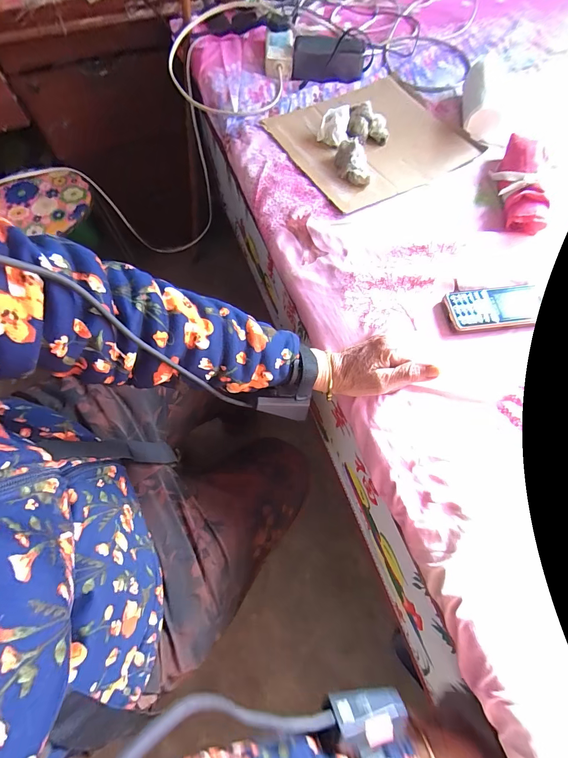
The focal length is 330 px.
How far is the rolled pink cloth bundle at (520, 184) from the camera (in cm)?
51.2
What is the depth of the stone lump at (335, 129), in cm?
55.2
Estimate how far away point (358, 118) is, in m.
0.543
